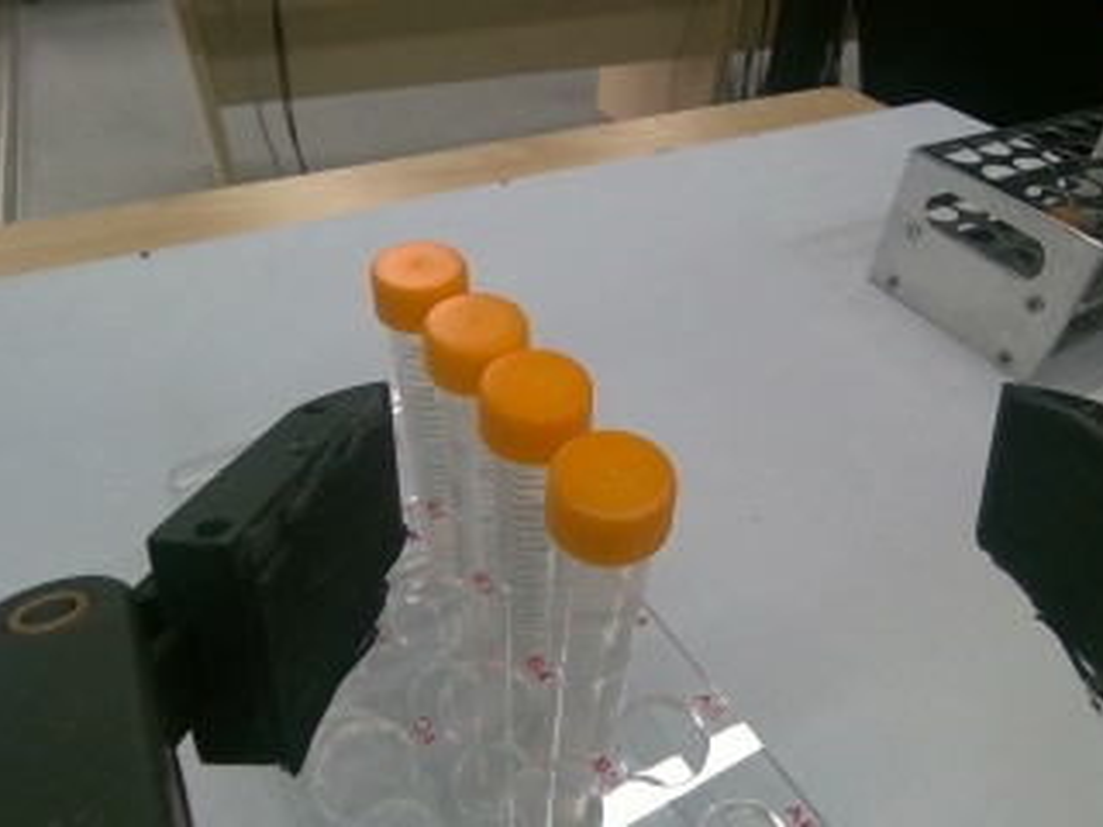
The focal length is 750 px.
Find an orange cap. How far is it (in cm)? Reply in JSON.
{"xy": [611, 473], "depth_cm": 12.0}
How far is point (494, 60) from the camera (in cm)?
155.2
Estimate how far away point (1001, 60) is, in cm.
117.6
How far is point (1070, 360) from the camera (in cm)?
36.2
